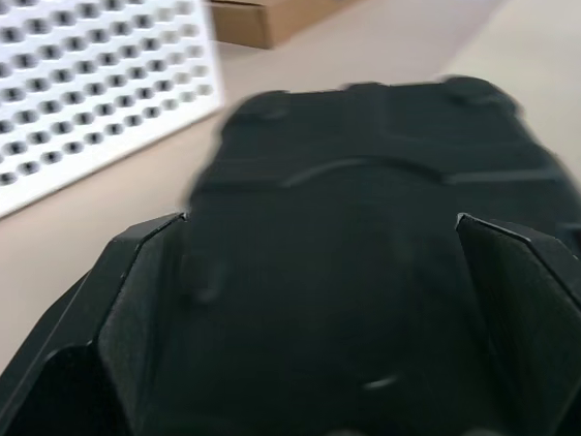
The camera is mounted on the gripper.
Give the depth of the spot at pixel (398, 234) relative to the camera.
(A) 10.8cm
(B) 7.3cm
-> A
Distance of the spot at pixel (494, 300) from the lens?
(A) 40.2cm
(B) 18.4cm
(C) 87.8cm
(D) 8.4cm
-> D
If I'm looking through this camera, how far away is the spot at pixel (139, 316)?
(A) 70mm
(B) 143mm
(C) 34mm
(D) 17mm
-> A
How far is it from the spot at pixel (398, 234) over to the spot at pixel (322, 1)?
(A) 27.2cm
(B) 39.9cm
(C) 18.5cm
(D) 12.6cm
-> B
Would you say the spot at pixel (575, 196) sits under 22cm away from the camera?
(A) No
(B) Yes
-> B
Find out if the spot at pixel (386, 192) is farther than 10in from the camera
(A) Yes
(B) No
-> B
